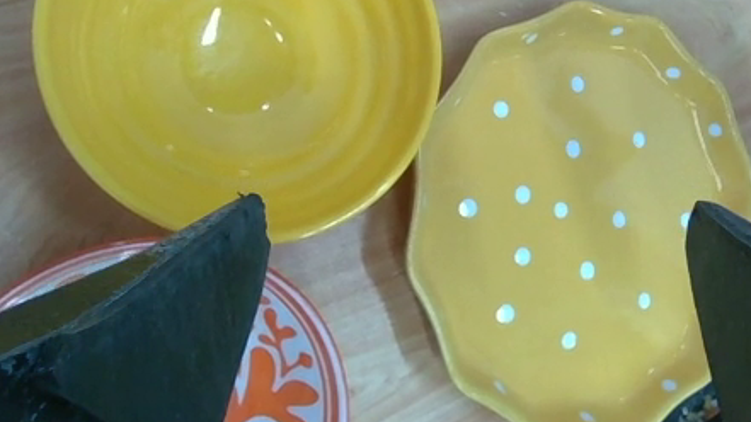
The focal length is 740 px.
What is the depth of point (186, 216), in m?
0.22
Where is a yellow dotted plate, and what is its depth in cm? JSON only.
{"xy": [583, 142], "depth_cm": 34.1}
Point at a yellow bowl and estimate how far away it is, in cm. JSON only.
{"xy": [237, 28], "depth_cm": 25.7}
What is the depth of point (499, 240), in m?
0.32
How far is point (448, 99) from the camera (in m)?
0.30
